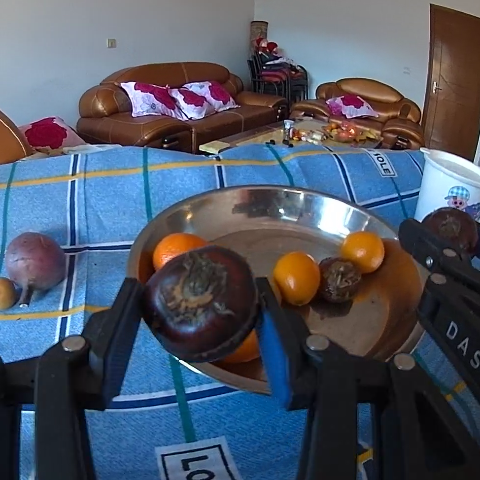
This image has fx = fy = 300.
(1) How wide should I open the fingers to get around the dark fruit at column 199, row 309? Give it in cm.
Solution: ~4.0 cm
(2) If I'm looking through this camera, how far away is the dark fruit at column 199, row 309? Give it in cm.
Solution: ~9.5 cm
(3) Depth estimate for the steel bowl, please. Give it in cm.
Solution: ~30.6 cm
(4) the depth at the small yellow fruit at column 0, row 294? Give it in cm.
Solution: ~19.5 cm
